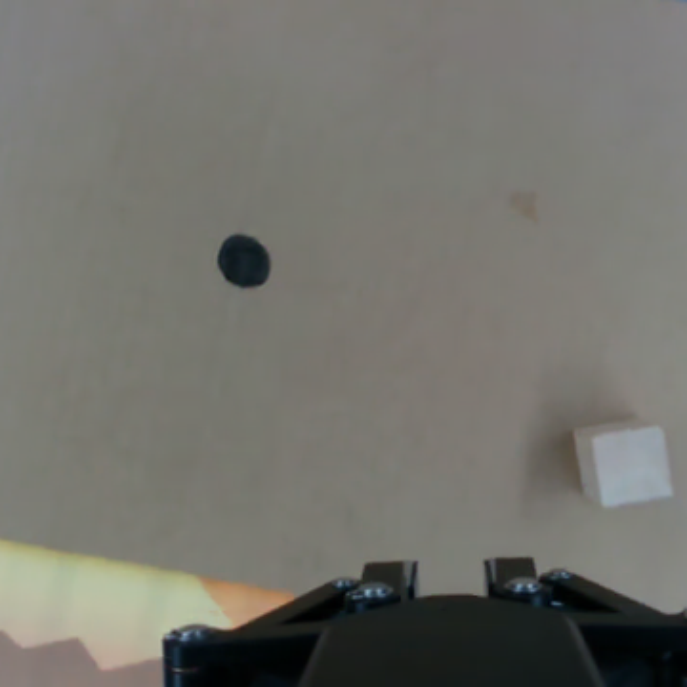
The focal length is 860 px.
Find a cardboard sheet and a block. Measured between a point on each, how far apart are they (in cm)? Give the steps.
Cardboard sheet: pixel (584, 203), depth ≈ 38.2 cm
Block: pixel (623, 447), depth ≈ 35.2 cm
Offset across the image ≈ 10.6 cm
Depth offset = 38.2 - 35.2 = 3.0 cm
Total distance = sqrt(offset across the image^2 + depth offset^2) = sqrt(10.6^2 + 3.0^2) = 11.0 cm
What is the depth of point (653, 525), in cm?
38.6
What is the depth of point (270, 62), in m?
0.368
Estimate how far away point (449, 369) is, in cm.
37.6
